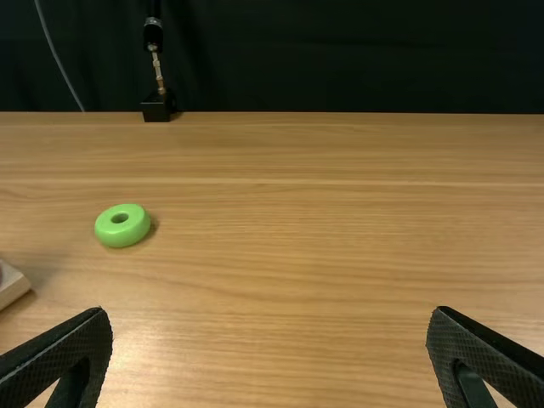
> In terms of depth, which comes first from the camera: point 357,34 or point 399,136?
Point 399,136.
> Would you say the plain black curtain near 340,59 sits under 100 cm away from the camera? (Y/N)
Y.
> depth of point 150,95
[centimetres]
About 59.3 cm.
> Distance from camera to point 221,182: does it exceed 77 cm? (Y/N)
N.
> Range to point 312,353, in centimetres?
About 23.7 cm.
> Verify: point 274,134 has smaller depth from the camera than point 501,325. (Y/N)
N.
